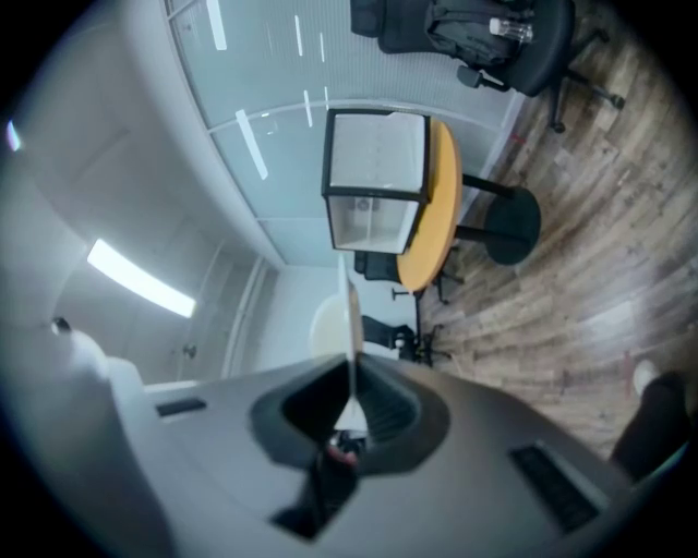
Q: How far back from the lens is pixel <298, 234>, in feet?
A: 6.5
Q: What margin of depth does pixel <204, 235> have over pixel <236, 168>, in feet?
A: 2.8
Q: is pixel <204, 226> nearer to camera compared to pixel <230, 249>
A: Yes.
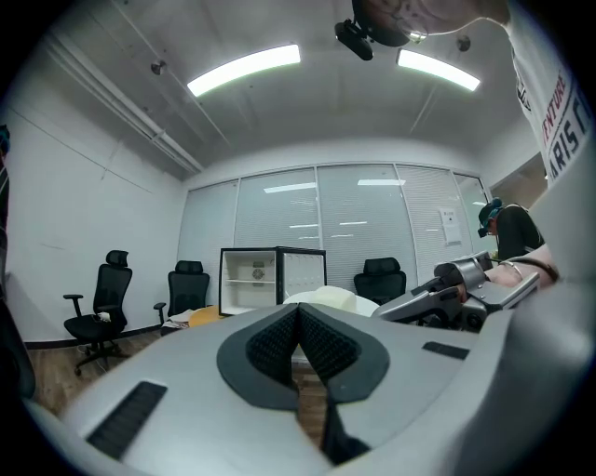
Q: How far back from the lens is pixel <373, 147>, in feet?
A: 5.4
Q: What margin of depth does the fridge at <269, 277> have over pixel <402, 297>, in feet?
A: 2.8
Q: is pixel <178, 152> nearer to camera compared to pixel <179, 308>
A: No.
